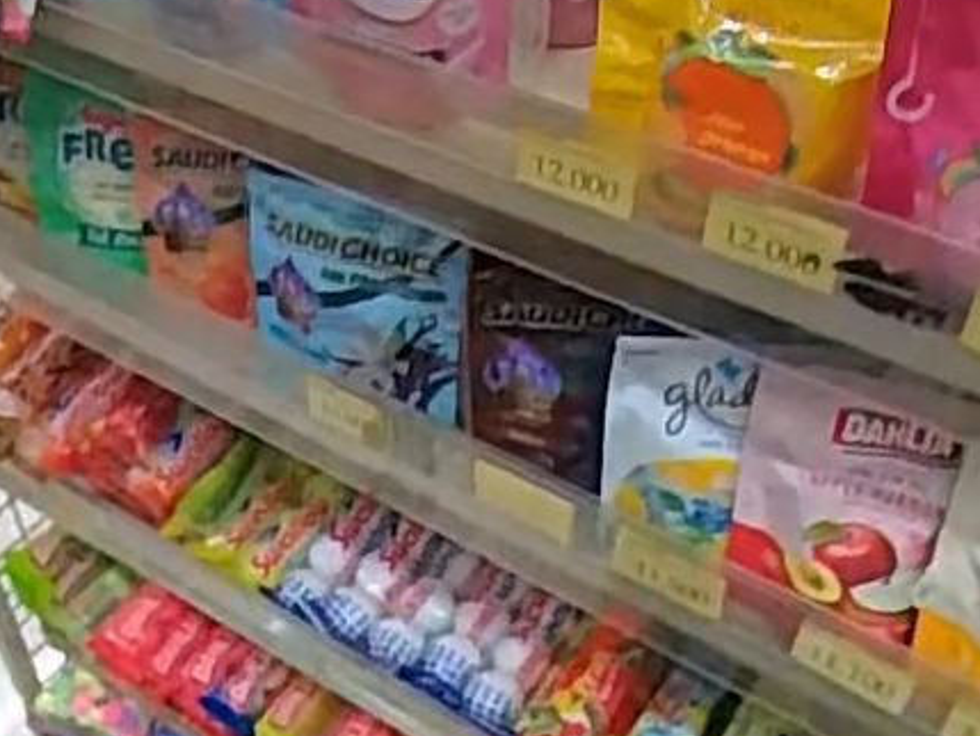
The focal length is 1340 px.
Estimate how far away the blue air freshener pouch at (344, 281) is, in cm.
70.1
